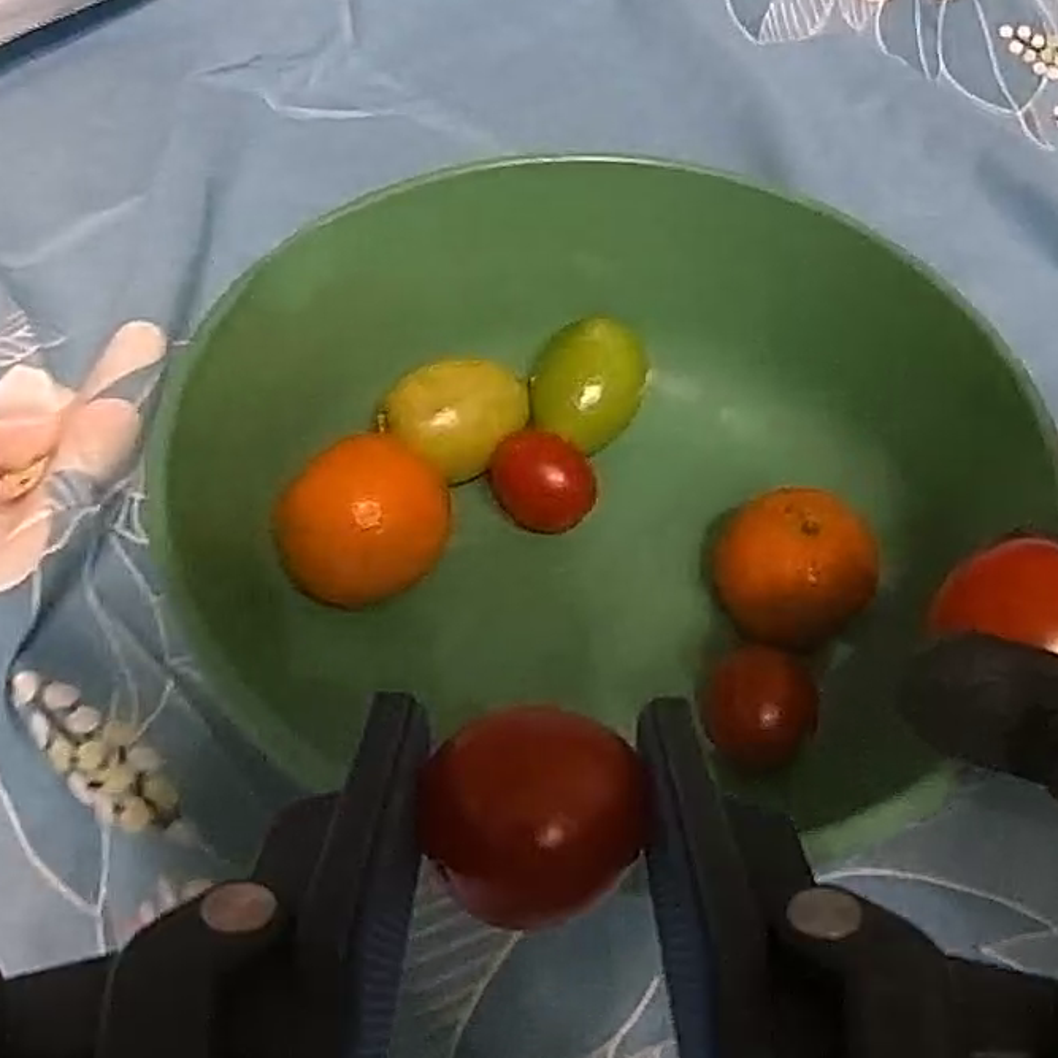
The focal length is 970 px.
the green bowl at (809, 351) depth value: 11 inches.
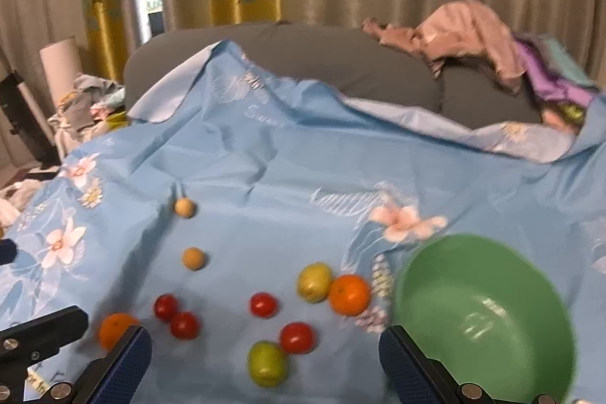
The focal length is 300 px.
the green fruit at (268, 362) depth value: 9 inches.
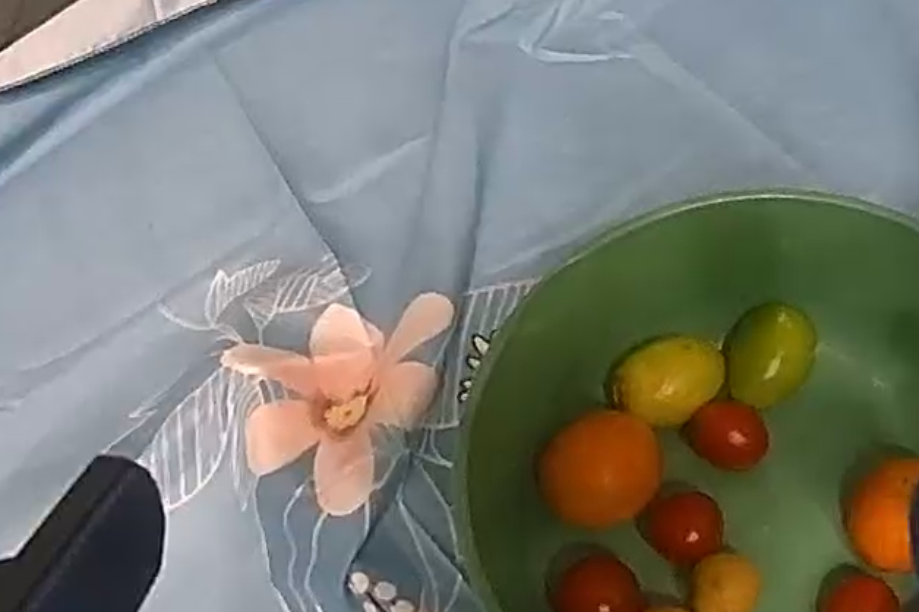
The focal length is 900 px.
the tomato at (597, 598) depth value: 11 inches.
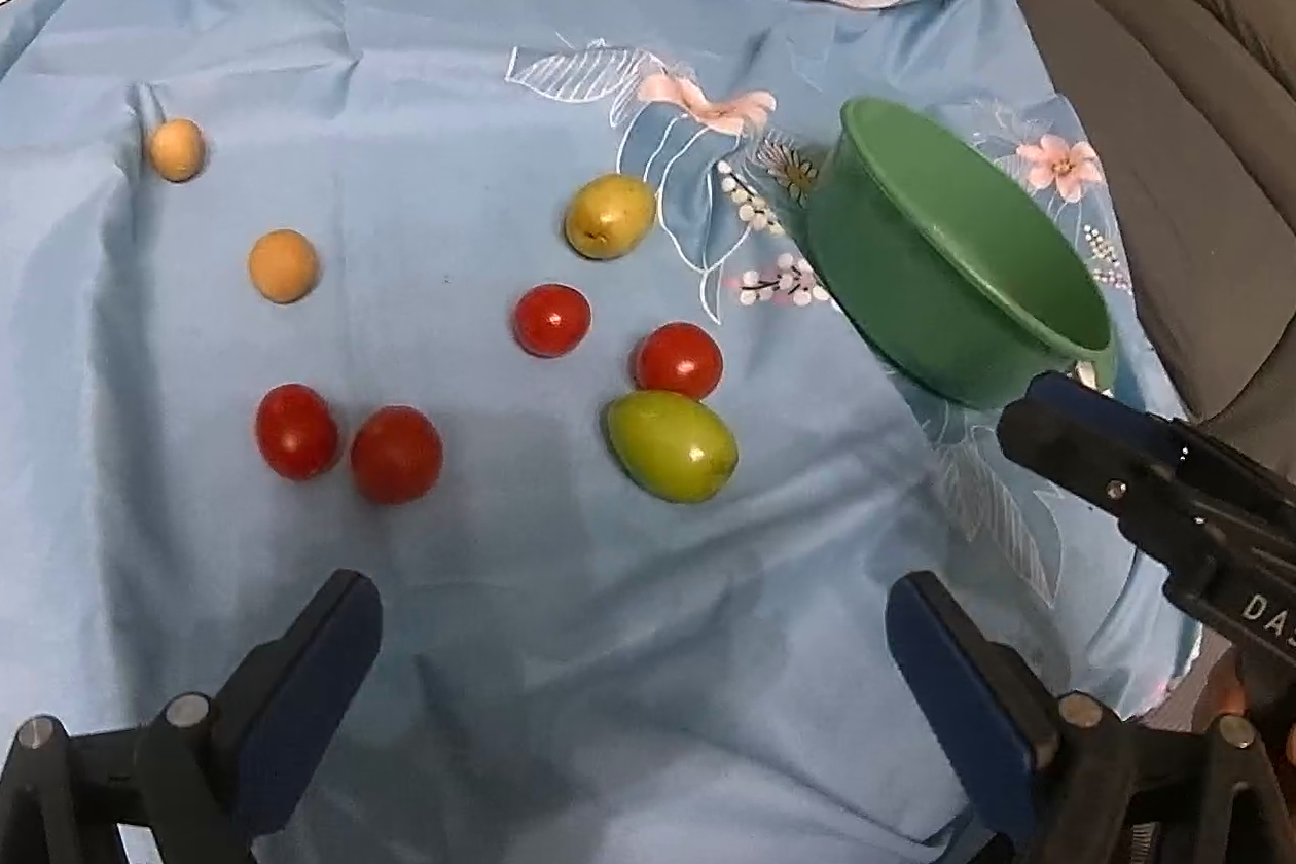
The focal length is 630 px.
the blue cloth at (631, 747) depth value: 6 inches.
